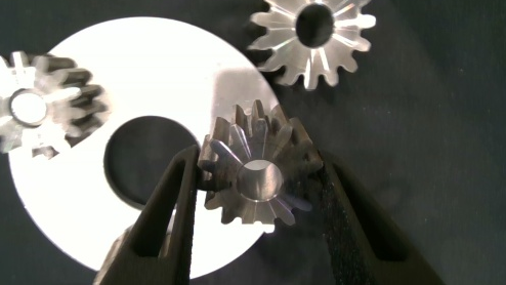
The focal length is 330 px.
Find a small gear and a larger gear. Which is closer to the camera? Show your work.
Small gear: pixel (259, 157), depth ≈ 10.5 cm
Larger gear: pixel (318, 1), depth ≈ 12.9 cm
Depths: 10.5 < 12.9
Closer to the camera: small gear
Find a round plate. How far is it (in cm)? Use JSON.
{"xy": [172, 75], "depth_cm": 14.7}
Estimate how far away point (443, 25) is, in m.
0.163
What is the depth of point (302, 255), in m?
0.199
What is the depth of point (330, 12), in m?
0.131
